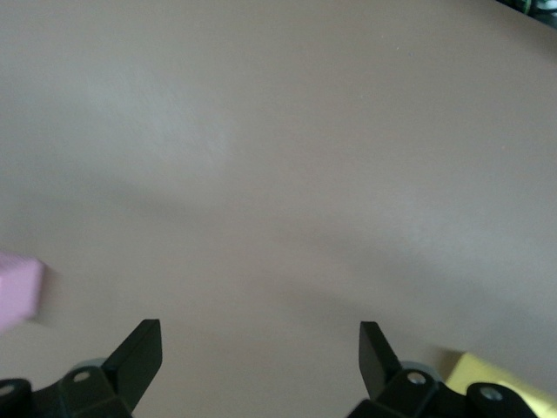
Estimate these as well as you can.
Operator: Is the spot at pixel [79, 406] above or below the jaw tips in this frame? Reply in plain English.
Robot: The spot at pixel [79, 406] appears below the jaw tips in the frame.
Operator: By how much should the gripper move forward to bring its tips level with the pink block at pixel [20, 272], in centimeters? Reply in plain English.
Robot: For the fingertips to be even with the pink block at pixel [20, 272], the arm must advance 18 cm.
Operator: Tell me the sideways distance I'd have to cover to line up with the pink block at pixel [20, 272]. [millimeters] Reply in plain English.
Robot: For the fingers to line up with the pink block at pixel [20, 272], the hand should shift 263 mm left.
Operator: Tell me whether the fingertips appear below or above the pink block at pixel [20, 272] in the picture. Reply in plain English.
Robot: In the picture, the fingertips are below the pink block at pixel [20, 272].
